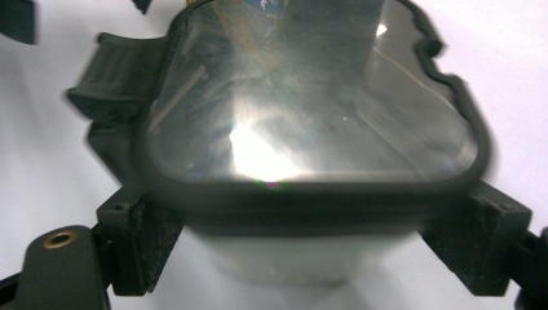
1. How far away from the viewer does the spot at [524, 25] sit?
~216mm.
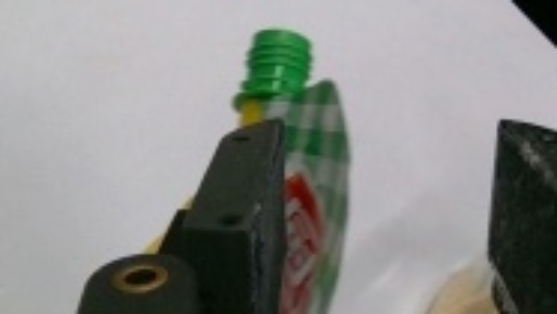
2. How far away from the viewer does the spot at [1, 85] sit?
~338mm.
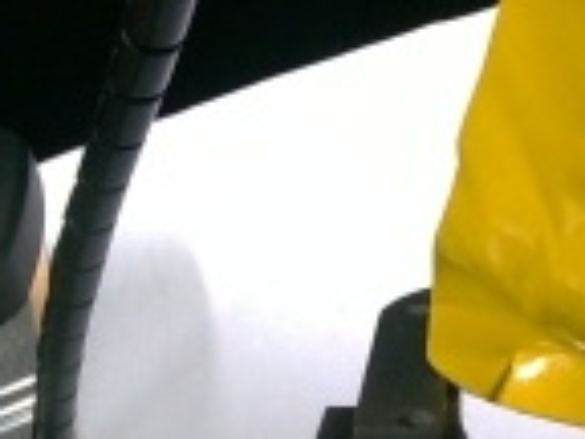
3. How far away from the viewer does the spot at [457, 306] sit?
~79mm.
